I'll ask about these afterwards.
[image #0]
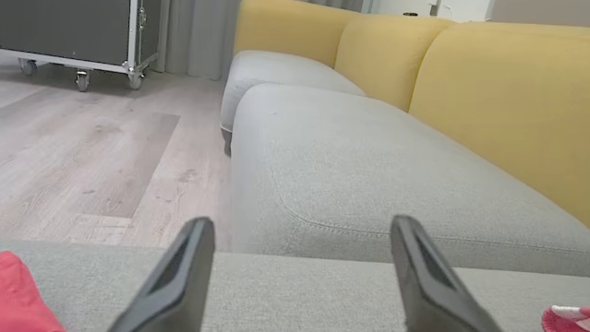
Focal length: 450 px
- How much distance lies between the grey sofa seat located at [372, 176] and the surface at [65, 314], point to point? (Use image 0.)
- 51.3 cm
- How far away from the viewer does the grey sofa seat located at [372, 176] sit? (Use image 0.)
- 71.0 cm
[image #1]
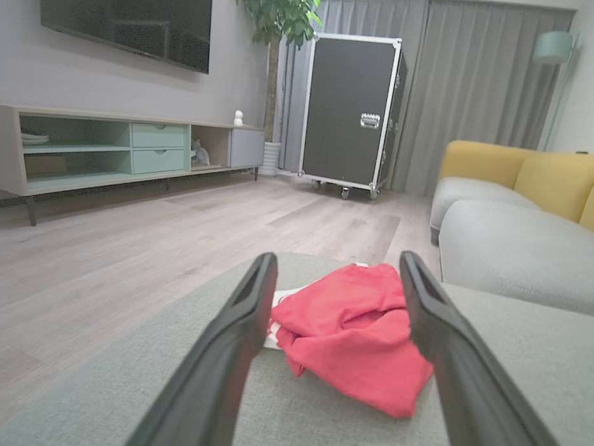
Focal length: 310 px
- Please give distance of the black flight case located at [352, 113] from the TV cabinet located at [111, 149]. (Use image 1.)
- 170.1 cm
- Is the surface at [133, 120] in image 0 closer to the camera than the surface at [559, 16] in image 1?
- yes
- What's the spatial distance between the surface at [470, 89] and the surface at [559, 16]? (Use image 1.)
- 100.4 cm
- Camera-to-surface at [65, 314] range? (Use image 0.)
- 27.8 cm
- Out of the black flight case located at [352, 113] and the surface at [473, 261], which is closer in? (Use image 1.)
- the surface at [473, 261]
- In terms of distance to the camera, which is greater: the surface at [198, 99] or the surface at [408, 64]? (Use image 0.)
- the surface at [198, 99]
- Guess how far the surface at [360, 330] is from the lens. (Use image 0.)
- 30.7 cm
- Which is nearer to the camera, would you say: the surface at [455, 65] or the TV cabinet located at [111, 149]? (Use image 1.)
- the TV cabinet located at [111, 149]
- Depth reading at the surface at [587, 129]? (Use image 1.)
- 199.4 cm
